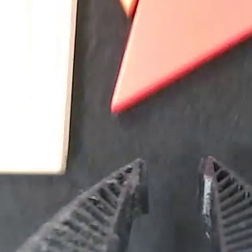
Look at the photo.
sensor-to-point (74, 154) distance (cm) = 15
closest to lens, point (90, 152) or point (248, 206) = point (248, 206)
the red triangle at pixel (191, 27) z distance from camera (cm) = 15
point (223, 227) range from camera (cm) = 9
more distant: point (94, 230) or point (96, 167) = point (96, 167)
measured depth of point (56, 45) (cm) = 16
